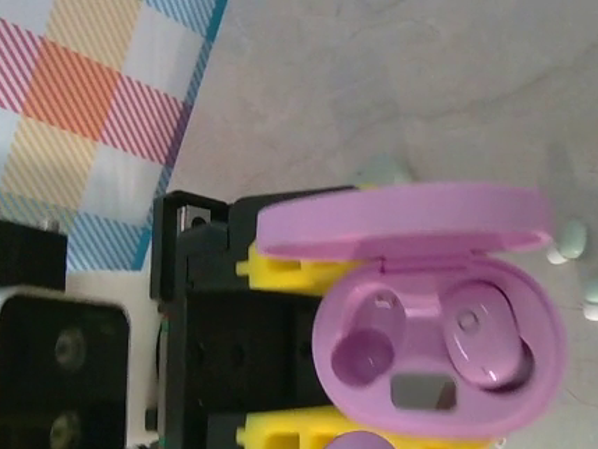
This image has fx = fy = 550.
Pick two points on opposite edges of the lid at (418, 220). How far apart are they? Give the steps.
True span: about 5.4 cm
Endpoints: (257, 228), (550, 214)
Span in pixels = sqrt((550 - 257)^2 + (228 - 214)^2) = 293 px
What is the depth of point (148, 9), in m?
0.657
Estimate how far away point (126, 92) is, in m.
0.666
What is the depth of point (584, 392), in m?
0.296
